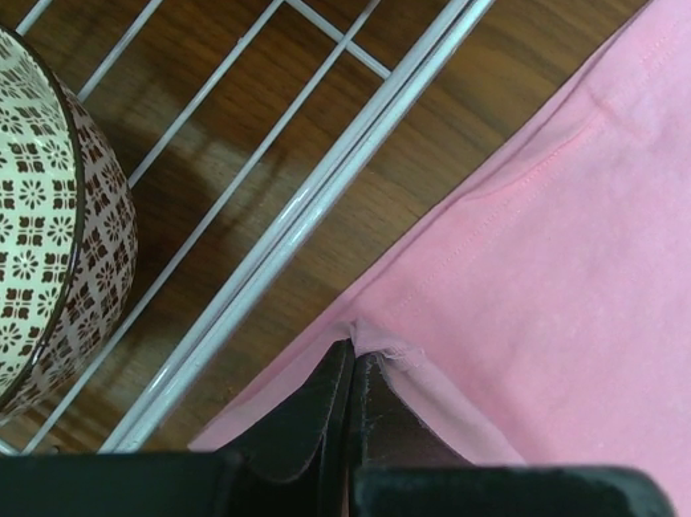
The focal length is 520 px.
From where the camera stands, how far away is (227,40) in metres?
0.208

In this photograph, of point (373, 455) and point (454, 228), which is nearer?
point (373, 455)

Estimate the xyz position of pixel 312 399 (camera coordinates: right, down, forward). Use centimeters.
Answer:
(-0.6, 2.8, 10.1)

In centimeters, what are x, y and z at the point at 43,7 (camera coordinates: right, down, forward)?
(-11.5, -9.6, 20.8)

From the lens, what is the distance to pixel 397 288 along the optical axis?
208mm

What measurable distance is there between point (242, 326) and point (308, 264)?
3.6cm

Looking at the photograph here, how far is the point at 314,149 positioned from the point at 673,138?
0.492ft

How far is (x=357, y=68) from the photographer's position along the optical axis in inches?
8.20

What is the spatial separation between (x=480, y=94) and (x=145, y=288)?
0.155 meters

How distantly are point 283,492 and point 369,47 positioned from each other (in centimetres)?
19.6

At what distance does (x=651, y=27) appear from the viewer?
8.19 inches

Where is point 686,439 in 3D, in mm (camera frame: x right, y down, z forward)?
(146, 77, 207)

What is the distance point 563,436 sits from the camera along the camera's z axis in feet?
0.679

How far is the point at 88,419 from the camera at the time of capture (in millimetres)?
208

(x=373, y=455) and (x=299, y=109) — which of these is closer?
(x=373, y=455)

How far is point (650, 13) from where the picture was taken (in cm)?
20.8

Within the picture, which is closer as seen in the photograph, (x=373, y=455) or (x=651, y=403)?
(x=373, y=455)

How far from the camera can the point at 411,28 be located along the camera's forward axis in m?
0.208

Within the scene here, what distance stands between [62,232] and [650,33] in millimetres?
239

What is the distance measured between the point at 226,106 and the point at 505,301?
0.137 meters

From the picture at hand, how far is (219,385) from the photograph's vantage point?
20.8cm
